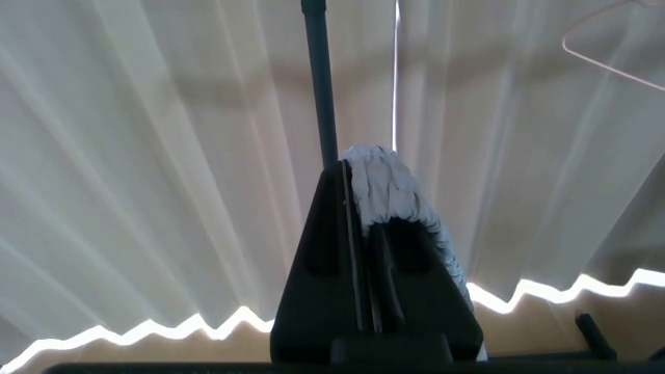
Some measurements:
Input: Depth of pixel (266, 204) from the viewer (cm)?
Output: 81.5 cm
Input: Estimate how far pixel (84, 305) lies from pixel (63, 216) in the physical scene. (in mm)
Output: 416 mm
